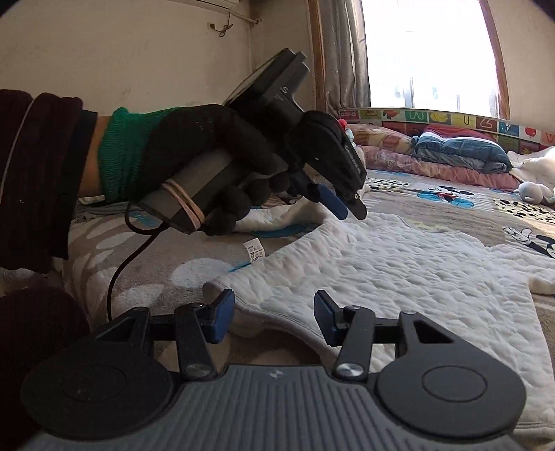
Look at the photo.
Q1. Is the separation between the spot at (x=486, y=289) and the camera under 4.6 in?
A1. Nope

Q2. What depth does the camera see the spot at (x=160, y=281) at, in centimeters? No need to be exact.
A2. 27

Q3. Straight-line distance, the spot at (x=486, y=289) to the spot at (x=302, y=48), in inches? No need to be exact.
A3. 92

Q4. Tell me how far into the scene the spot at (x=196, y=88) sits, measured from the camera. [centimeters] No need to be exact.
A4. 186

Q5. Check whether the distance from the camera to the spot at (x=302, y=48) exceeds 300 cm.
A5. Nope

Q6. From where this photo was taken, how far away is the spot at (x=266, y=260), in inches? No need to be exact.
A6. 10

